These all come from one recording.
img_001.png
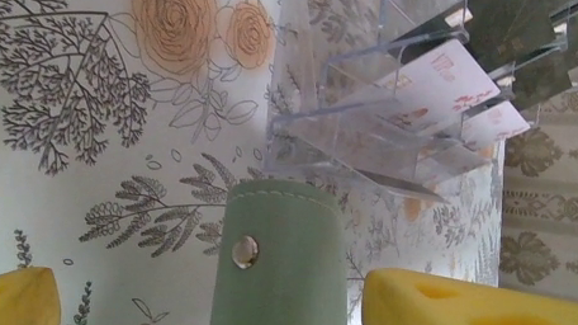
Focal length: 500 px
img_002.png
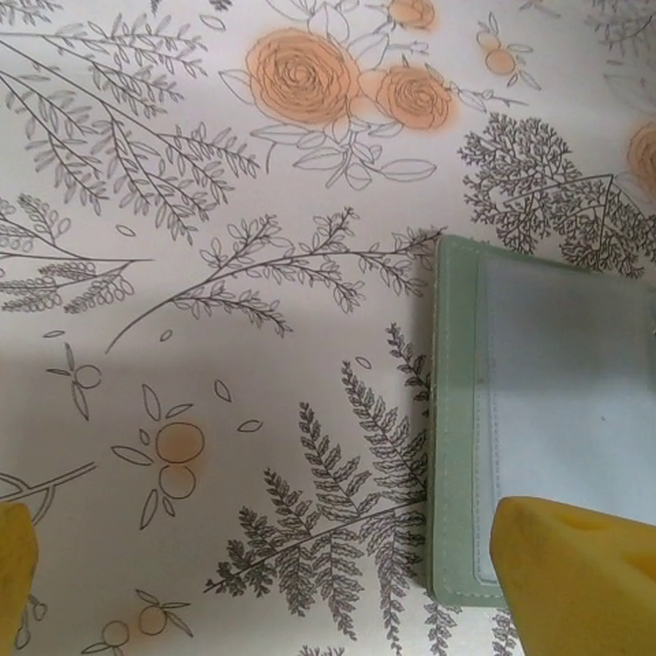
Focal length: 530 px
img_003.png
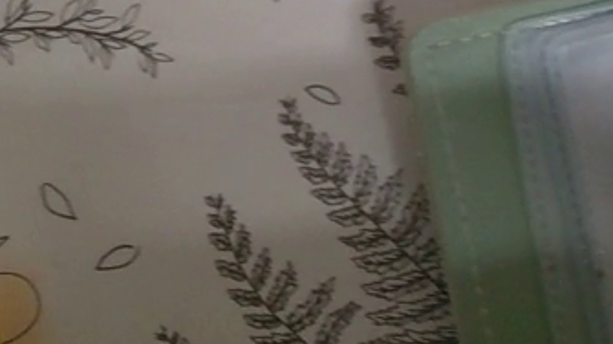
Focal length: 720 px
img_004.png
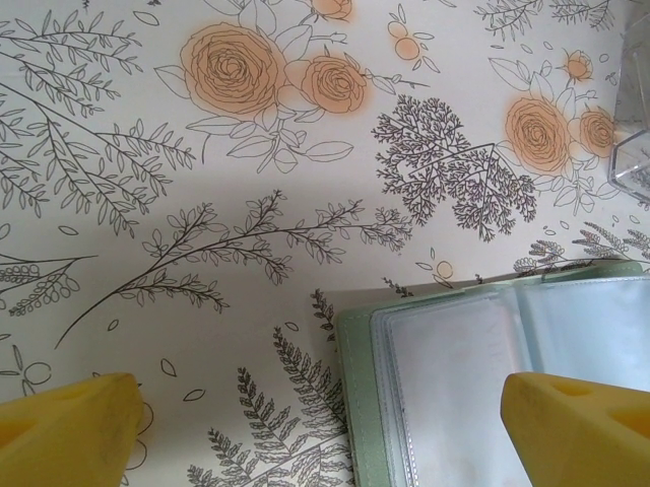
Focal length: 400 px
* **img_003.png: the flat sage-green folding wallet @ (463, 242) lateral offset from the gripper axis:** Right 15mm.
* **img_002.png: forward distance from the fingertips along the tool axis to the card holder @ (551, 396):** 67mm.
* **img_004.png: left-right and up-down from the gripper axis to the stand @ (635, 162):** Right 163mm / up 19mm.
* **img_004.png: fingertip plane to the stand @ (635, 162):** 141mm.
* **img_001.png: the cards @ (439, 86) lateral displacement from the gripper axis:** Right 89mm.
